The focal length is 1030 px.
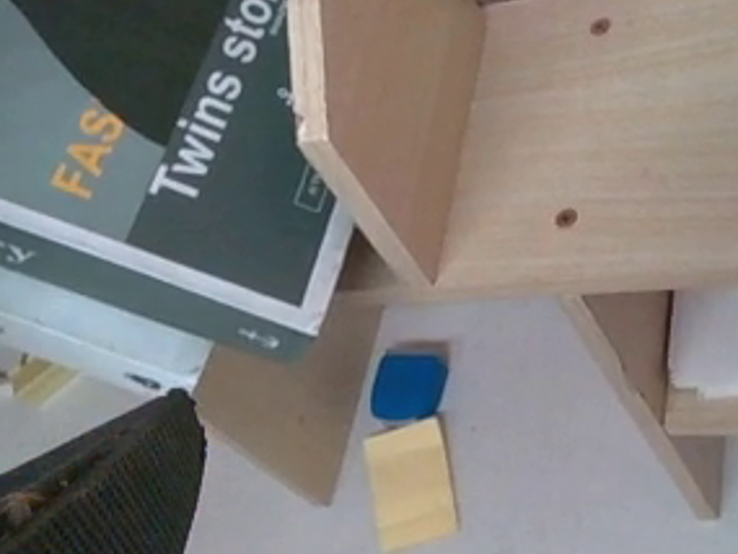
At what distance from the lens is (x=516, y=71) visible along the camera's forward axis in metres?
0.425

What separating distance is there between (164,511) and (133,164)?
0.761ft

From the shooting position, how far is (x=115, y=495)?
0.124 meters

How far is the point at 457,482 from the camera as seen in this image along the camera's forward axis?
2.048 feet

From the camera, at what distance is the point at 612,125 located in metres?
0.384

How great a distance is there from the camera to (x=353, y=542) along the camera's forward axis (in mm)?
638

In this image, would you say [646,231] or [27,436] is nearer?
[646,231]

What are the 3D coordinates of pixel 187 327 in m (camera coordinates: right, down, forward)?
(-0.061, 0.017, 0.365)

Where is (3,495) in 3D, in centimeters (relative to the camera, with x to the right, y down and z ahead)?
(-3.6, 2.2, 10.9)

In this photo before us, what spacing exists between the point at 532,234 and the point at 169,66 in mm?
140

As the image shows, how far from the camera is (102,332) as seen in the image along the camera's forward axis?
376mm

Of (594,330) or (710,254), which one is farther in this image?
(594,330)

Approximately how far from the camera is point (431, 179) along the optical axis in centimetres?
38.4

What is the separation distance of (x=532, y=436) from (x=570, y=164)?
27.1 cm

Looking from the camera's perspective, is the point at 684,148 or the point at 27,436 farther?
the point at 27,436

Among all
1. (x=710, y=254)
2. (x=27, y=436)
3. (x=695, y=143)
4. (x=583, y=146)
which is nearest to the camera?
(x=710, y=254)

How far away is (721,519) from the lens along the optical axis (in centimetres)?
53.0

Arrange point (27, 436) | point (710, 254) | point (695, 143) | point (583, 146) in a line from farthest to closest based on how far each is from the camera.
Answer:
point (27, 436)
point (583, 146)
point (695, 143)
point (710, 254)

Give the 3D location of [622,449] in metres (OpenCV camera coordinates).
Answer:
(0.148, 0.100, 0.581)

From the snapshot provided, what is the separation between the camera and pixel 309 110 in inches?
12.63

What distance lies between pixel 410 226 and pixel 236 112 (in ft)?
0.240

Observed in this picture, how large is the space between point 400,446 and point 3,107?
365 millimetres

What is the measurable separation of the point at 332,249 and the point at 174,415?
8.82 inches
